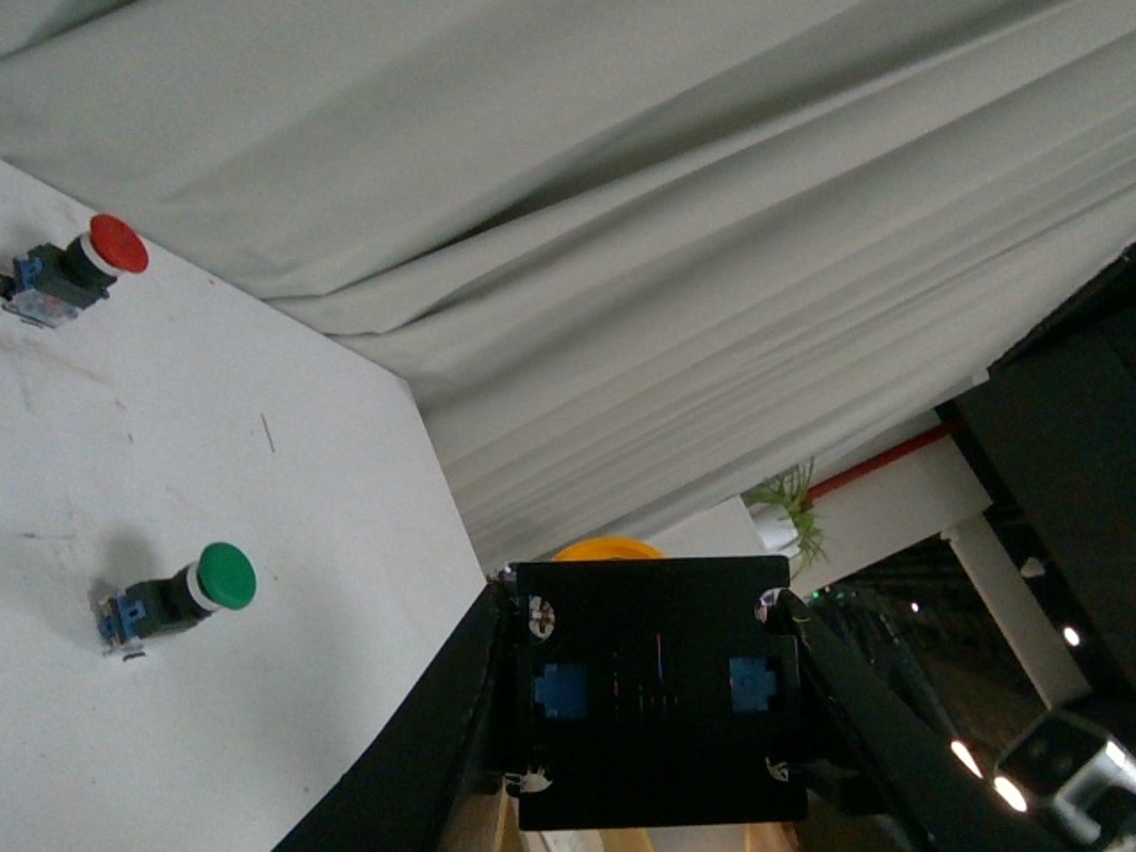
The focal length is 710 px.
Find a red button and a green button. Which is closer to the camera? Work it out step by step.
Red button: pixel (116, 240), depth ≈ 41.6 cm
Green button: pixel (226, 575), depth ≈ 37.3 cm
Depths: 37.3 < 41.6
Closer: green button
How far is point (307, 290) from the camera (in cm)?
69.3
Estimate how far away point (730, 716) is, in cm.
8.2
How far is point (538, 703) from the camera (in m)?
0.083
